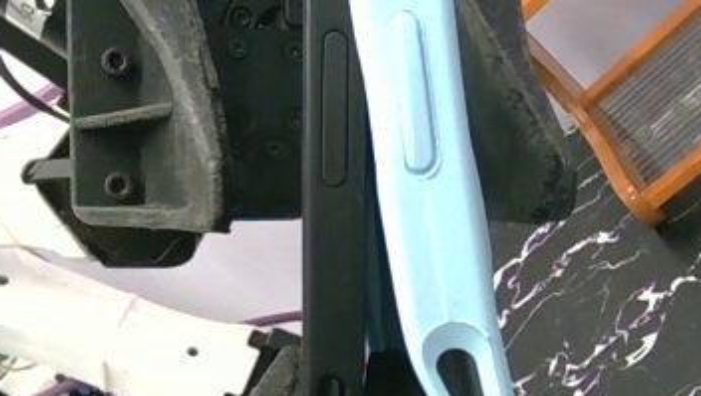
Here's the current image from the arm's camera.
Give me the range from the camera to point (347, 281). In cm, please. 10.6cm.
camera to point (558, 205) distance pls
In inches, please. 6.7in.
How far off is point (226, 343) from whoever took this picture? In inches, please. 20.0in.
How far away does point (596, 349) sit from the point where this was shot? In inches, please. 20.4in.
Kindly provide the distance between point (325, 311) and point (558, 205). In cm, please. 7.9cm.
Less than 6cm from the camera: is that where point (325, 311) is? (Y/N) N.
